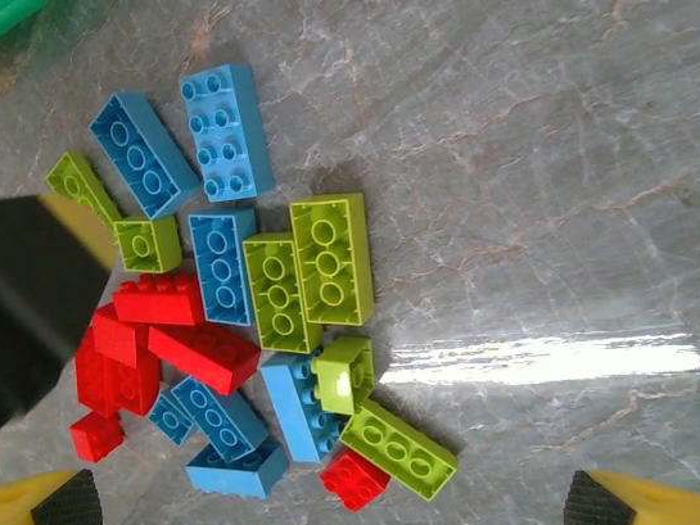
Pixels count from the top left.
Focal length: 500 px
After a horizontal flip of this frame, like a selfie preview, where would the chunky red block at <211, 353> appear: left or right?
right
Is it false that the blue brick at <218, 95> sits right of the photo's centre?
yes
Which way should the blue brick at <218, 95> slide to get farther from the centre of the photo, right or left?
left
